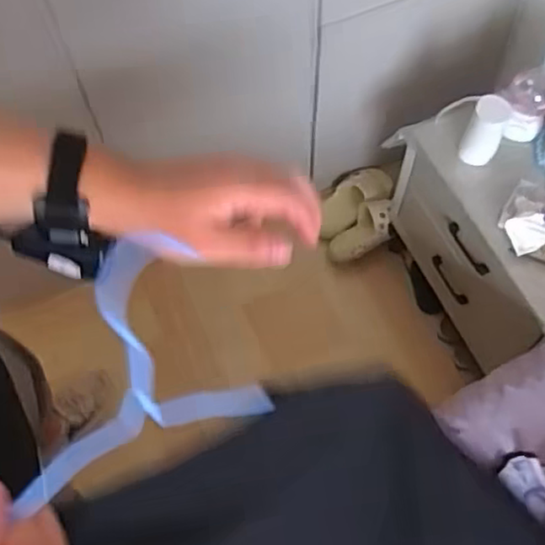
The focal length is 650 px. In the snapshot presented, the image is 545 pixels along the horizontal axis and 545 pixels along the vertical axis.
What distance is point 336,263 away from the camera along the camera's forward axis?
1.636 m

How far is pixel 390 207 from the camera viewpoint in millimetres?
1564

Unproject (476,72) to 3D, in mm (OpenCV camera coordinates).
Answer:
(485, -477, 1541)

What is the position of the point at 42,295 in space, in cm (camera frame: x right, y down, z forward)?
(-58.0, 5.7, 165.0)

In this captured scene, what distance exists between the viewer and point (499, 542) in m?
0.575

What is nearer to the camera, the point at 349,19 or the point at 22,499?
the point at 22,499

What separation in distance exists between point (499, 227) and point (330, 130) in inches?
19.86

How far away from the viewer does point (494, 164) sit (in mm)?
1239

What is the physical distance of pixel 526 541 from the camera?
1.877ft

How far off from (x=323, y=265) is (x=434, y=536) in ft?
3.600

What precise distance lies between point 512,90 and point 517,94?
1.6 centimetres

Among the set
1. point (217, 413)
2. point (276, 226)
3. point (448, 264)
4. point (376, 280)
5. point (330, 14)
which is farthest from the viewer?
point (376, 280)

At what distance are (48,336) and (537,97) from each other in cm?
124.6

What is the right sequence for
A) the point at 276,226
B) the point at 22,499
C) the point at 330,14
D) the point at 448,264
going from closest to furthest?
the point at 22,499
the point at 276,226
the point at 330,14
the point at 448,264

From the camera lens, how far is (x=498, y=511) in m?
0.580

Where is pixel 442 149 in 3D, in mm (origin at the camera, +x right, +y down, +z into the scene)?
(318, -230, 1213)

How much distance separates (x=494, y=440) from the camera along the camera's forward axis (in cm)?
95.3

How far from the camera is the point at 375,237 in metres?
1.575

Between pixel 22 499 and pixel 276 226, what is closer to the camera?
pixel 22 499

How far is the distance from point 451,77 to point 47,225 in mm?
1286

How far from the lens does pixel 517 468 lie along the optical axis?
3.085 feet

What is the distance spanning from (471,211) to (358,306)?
527 mm

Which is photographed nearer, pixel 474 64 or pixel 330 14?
pixel 330 14
